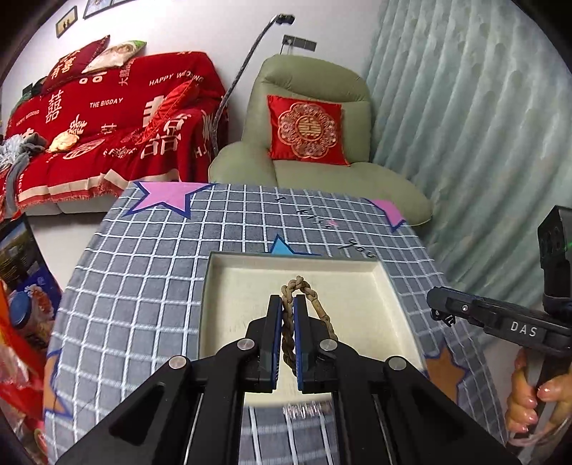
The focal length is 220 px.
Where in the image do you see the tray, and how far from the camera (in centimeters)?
(229, 287), 31.2 centimeters

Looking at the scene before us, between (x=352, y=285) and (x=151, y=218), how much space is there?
0.405 metres

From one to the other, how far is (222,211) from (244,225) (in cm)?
6.1

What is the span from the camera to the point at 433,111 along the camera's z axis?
80.0cm

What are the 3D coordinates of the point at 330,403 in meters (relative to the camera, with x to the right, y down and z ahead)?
(0.050, 0.191, 0.213)

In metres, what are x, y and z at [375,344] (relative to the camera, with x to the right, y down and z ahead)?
(0.129, 0.147, 0.287)

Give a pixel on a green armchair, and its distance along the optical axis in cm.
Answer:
(311,168), 96.4 cm

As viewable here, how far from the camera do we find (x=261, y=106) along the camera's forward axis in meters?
1.021

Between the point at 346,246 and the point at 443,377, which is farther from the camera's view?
the point at 346,246

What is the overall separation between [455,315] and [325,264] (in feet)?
0.778

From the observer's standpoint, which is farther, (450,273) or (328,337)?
(450,273)

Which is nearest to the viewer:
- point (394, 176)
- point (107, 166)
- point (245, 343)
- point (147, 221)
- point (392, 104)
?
point (245, 343)

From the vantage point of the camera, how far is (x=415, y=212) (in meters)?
0.857

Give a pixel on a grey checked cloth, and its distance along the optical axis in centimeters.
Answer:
(142, 304), 25.6 centimeters

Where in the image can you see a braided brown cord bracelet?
[316, 302]

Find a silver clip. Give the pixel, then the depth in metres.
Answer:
[303, 410], 0.205 metres

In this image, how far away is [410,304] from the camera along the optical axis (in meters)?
0.360

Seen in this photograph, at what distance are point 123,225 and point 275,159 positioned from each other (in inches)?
31.38

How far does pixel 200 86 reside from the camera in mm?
1070

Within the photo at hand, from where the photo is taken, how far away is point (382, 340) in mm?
293

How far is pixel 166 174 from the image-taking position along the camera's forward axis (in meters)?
0.796

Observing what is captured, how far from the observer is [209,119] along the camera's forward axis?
3.000 ft
